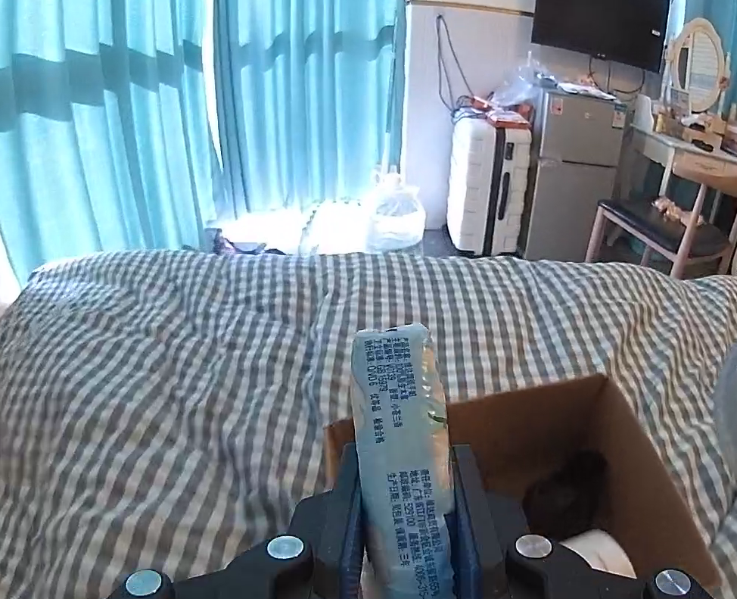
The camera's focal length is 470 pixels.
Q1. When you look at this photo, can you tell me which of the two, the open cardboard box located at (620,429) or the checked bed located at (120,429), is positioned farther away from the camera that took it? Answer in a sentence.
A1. That's the checked bed.

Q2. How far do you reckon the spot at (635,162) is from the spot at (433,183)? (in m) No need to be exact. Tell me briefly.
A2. Just about 1.0 meters.

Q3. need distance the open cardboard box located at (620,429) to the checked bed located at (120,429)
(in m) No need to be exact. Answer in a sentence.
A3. It's about 0.4 meters.

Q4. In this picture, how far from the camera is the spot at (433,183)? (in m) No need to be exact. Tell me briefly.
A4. Approximately 2.3 meters.

